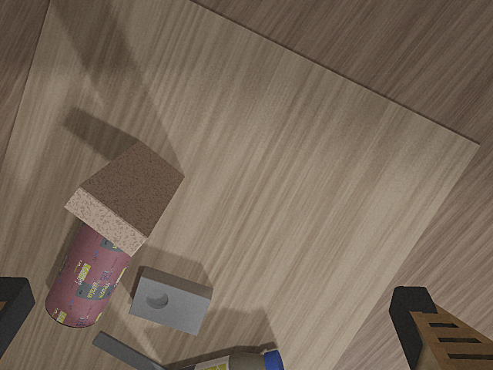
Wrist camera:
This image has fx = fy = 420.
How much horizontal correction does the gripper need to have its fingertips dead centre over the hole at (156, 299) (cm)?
18.4
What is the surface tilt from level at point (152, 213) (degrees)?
90
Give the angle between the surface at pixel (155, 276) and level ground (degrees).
89
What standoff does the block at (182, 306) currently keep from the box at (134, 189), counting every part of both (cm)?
8.6
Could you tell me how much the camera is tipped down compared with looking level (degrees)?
72
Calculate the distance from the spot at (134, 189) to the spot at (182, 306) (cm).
16.0
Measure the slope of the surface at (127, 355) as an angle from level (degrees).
0
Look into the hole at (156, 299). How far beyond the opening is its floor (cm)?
0.5
